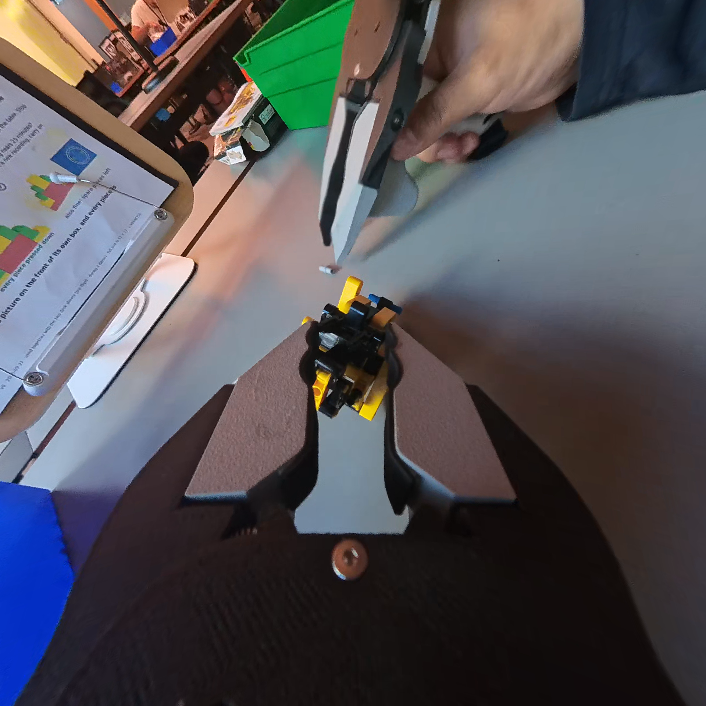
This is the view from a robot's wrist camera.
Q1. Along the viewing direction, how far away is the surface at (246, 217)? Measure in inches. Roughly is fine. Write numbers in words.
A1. Fifteen inches

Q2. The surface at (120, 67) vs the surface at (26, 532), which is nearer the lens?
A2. The surface at (26, 532)

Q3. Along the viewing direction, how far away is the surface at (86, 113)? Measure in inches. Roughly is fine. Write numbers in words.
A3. Twelve inches

